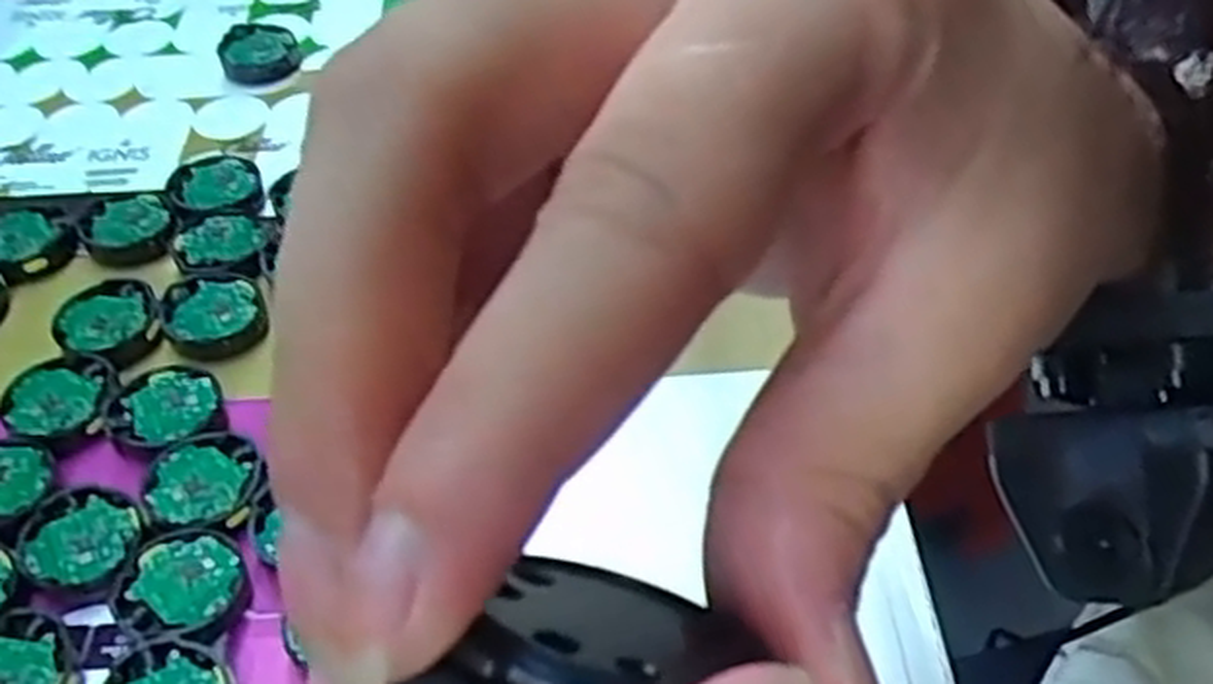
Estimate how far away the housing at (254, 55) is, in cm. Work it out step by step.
Edge pixels: (217, 54), (302, 54)
Actual span ≈ 3.4 cm
Apparent span = 302 - 217 = 85 px
Focal length ≈ 1140 px
Distance from the camera = focal length · actual span / apparent span = 1140 · 3.4 / 85 = 45.6 cm
